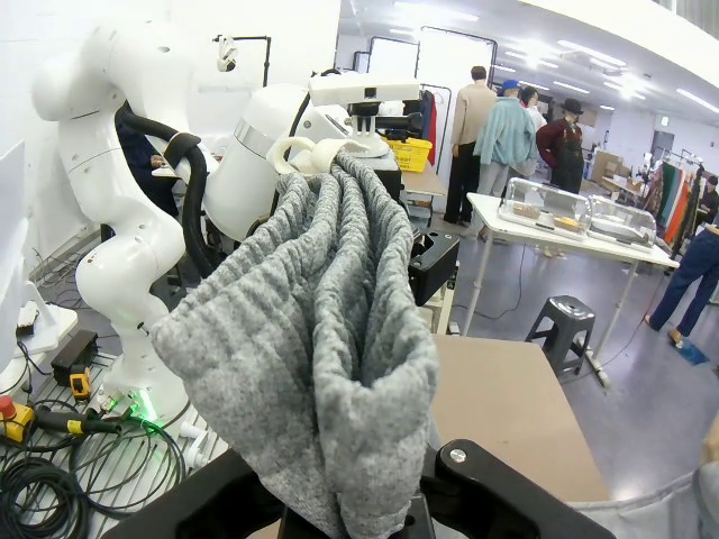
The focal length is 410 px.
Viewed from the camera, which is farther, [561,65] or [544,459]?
[561,65]

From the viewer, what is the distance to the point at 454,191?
4178 mm

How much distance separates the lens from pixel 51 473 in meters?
0.53

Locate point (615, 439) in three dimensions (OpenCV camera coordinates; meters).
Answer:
(1.311, 0.825, 1.692)

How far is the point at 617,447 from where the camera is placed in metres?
1.64

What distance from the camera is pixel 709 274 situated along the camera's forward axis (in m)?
2.23

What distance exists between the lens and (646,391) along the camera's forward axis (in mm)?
2038

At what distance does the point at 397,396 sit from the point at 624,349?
3.05 metres

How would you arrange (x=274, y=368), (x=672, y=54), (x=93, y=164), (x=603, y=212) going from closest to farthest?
1. (x=274, y=368)
2. (x=93, y=164)
3. (x=603, y=212)
4. (x=672, y=54)

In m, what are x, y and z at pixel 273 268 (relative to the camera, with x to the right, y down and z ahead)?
(-0.018, -0.002, 0.082)

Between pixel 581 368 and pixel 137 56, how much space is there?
2590 mm

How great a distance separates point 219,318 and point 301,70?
3.96 m

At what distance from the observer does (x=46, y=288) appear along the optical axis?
2275mm

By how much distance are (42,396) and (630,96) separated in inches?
255.84

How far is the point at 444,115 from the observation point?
3.95 metres

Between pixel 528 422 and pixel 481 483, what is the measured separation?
27.16 inches

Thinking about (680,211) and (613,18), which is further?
(680,211)

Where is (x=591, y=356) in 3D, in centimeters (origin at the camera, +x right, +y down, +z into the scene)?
(148.5, 49.6, 229.2)

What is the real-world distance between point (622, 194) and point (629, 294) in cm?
195.0

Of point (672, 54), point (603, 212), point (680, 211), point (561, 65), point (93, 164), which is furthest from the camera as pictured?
point (561, 65)

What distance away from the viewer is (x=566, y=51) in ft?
14.06

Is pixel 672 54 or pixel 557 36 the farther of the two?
pixel 557 36

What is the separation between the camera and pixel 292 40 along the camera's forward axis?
3278 mm
